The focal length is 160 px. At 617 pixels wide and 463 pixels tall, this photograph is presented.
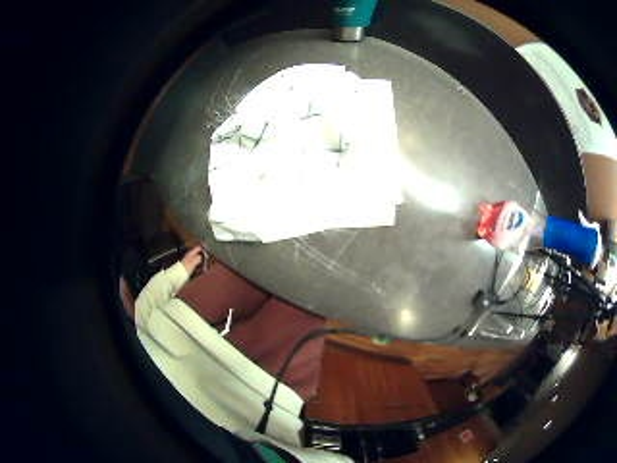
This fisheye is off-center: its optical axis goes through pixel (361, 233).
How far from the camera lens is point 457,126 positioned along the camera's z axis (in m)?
0.251

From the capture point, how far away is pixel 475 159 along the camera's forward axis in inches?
10.47

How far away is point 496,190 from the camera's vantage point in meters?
0.279

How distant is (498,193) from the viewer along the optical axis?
0.278m

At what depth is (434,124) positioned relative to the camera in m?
0.248

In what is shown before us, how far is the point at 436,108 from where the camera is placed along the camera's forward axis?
24.3 centimetres

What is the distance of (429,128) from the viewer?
0.248 metres

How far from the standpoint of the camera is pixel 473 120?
251mm

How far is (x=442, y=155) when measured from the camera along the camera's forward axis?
257 millimetres
